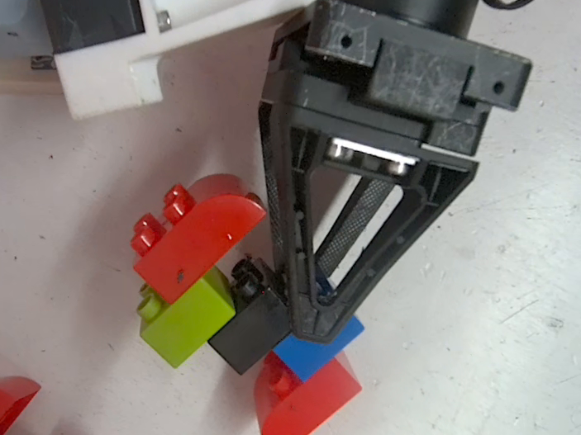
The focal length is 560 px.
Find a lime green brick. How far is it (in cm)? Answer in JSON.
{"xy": [180, 324], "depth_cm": 20.5}
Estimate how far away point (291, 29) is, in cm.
17.6
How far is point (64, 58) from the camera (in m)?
0.174
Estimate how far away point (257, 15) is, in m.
0.167
